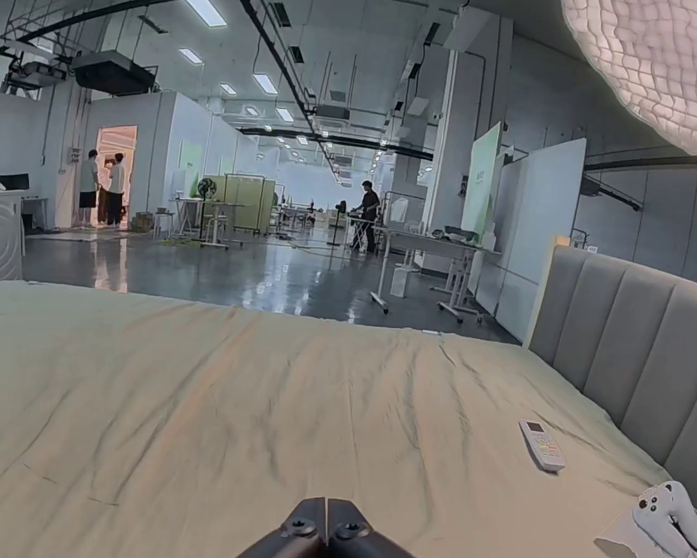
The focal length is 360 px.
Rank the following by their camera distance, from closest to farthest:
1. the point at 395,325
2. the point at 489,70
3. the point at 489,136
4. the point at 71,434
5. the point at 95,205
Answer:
the point at 71,434
the point at 395,325
the point at 489,136
the point at 489,70
the point at 95,205

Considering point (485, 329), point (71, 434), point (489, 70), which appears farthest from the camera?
point (489, 70)

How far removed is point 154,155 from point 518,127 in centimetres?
702.2

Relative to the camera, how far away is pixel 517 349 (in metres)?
1.030

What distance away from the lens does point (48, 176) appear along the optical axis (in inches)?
208.98

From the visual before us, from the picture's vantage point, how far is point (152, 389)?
495mm

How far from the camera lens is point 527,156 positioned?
3291mm

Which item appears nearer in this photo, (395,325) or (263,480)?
(263,480)

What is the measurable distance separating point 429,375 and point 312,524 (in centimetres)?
70.4

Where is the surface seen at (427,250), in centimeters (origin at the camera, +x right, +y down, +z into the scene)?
(72.1, -26.9, 325.3)

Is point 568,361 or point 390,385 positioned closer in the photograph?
point 390,385

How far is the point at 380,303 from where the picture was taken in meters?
3.278

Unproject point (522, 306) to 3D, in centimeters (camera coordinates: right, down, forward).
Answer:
(152.9, 18.9, 292.1)

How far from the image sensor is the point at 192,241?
5584 millimetres

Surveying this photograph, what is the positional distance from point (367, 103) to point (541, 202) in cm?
551.1

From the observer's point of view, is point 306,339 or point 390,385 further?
point 306,339

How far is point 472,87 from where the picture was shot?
5408mm

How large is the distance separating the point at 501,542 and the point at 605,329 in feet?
2.087

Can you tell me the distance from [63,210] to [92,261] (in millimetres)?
3376

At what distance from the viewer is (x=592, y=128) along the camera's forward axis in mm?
6232

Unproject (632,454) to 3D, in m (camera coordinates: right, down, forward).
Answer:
(0.557, 0.299, 0.487)

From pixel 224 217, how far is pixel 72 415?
18.738ft

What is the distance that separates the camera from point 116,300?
0.906 metres
